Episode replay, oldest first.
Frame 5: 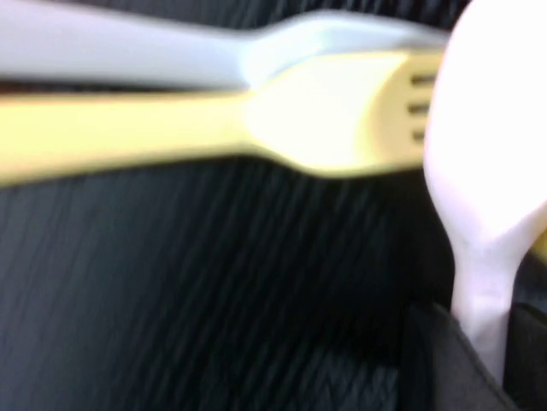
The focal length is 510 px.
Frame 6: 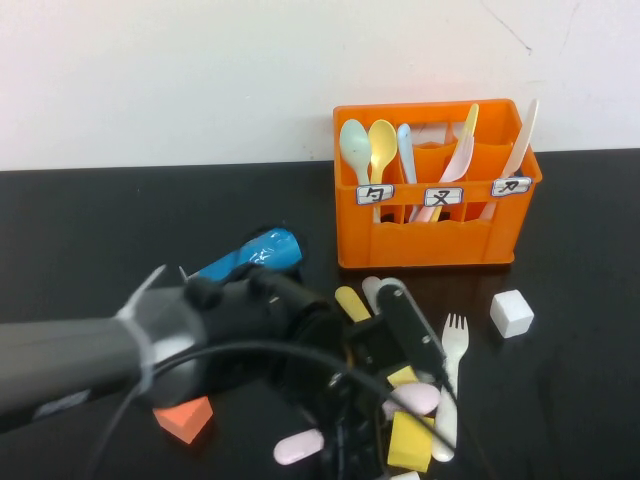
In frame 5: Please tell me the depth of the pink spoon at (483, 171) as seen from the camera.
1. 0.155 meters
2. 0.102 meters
2. 0.102 meters
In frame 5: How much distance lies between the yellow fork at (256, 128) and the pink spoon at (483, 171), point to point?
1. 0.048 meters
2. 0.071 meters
1. 0.048 meters
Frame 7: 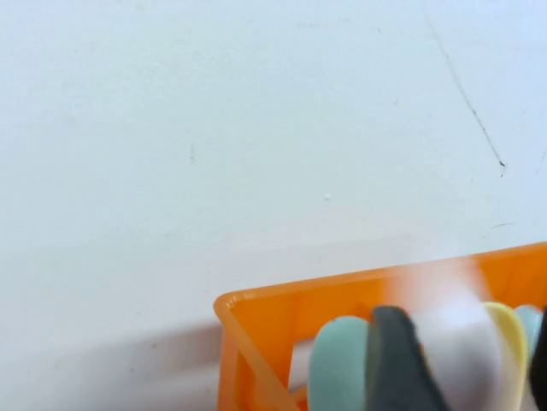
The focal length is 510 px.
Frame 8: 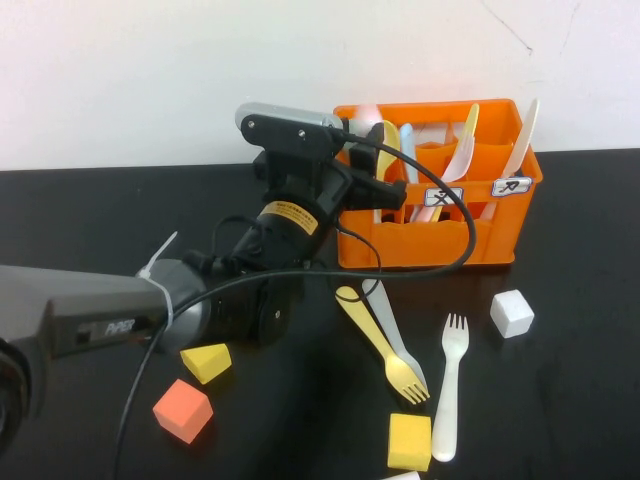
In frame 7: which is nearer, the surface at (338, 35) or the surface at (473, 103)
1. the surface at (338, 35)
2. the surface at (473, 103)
1. the surface at (338, 35)
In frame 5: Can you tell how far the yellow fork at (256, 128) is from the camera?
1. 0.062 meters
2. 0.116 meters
2. 0.116 meters
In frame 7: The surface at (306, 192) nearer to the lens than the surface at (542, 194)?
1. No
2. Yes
2. Yes
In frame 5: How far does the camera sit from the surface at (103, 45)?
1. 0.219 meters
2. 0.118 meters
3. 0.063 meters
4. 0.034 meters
2. 0.118 meters
